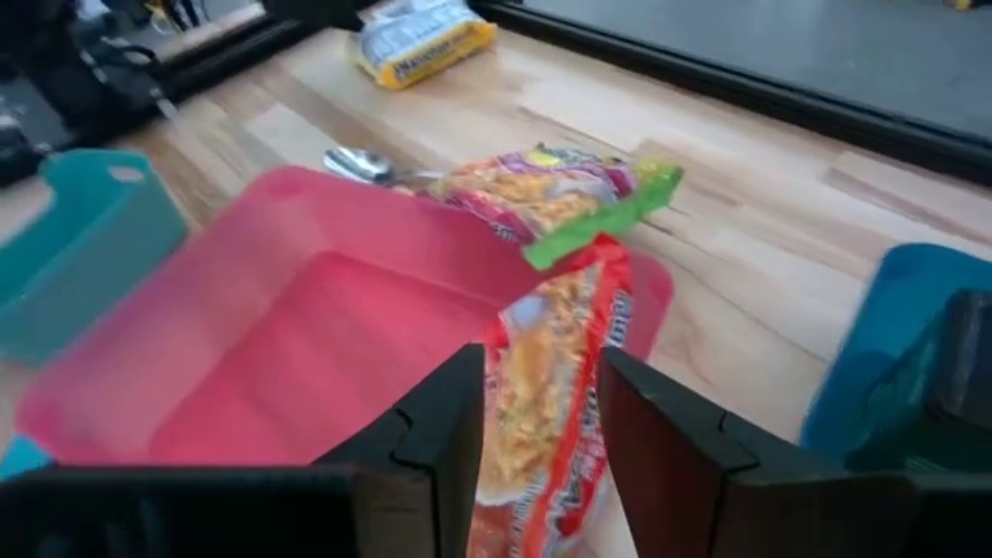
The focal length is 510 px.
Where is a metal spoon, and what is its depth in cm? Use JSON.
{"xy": [360, 165], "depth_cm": 38.4}
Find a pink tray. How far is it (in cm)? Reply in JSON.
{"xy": [343, 279], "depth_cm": 34.0}
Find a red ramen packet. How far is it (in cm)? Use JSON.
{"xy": [543, 467], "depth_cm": 14.6}
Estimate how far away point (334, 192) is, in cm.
31.3
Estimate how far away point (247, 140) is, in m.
0.47
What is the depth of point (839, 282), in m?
0.28
